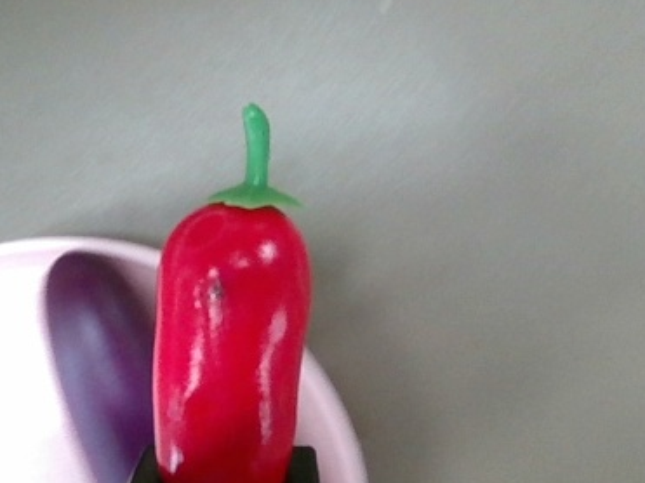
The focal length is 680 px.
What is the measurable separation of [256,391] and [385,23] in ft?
0.53

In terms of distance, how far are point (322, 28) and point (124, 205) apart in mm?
95

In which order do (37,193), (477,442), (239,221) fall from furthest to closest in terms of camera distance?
(477,442)
(37,193)
(239,221)

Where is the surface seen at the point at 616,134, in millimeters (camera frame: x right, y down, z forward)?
(107, -39, 253)

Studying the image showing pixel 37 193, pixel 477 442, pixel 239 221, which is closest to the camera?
pixel 239 221

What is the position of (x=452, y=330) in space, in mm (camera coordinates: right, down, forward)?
(47, 33, 251)

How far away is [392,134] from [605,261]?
9.2 centimetres

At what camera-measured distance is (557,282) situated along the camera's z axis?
254mm

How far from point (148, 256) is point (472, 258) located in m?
0.12

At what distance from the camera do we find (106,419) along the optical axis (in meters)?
0.19

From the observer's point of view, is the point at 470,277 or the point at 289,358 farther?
the point at 470,277

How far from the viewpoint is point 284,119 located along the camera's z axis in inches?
9.46

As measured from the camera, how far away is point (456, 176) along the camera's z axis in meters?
0.25

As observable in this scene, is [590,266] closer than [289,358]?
No

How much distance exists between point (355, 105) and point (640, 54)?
10.6 cm

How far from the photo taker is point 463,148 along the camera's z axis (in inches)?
9.75

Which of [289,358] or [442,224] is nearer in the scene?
[289,358]

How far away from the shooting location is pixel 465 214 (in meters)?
0.25

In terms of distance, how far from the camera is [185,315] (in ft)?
0.42

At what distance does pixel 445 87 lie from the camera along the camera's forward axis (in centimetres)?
24.6

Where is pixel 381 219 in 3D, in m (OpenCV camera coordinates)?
(0.021, -0.008, 0.246)

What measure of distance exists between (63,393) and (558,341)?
17.4 cm

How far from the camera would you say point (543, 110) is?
250 millimetres
